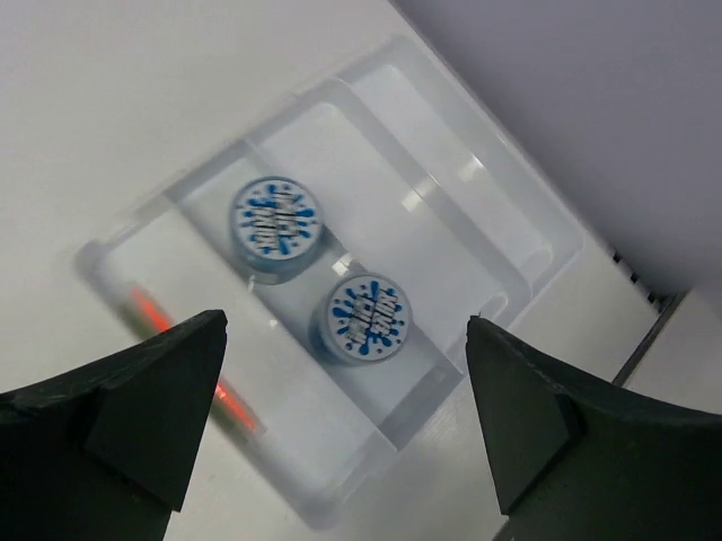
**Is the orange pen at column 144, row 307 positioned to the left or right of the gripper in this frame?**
left

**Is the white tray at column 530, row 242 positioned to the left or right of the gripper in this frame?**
right

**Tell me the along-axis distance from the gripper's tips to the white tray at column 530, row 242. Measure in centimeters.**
22.0 centimetres

